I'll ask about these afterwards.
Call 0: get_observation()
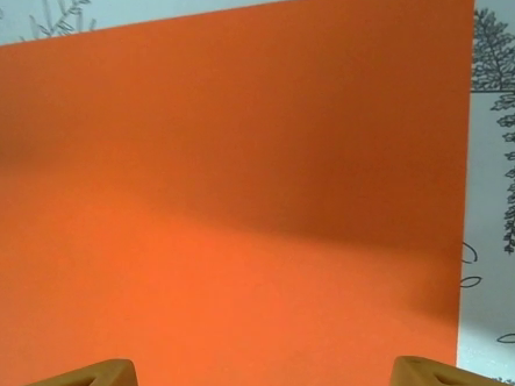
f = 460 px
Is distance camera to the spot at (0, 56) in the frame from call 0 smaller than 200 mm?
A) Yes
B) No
A
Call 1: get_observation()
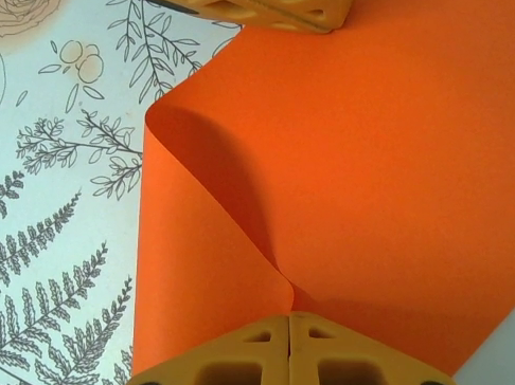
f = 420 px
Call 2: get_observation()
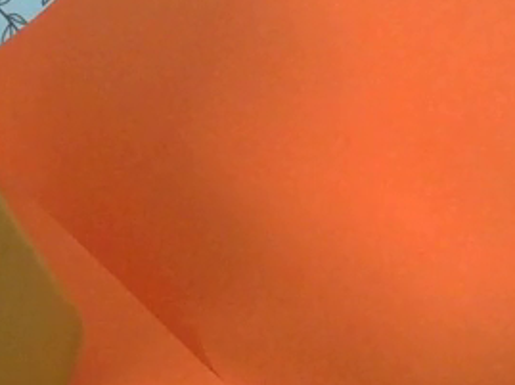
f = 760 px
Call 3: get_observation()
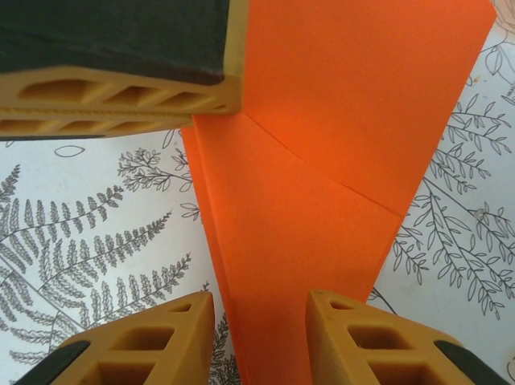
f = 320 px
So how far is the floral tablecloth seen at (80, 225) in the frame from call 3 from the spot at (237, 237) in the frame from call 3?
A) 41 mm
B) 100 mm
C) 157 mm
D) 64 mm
D
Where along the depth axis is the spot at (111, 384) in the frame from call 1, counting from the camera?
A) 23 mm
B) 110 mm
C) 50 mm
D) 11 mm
B
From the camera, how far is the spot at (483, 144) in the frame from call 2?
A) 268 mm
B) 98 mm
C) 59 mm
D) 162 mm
B
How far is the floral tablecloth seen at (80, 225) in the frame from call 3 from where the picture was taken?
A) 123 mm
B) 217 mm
A
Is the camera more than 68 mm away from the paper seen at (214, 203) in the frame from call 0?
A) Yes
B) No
A
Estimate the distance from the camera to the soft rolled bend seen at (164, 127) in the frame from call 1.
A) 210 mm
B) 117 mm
B
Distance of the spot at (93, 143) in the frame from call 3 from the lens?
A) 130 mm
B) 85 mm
A
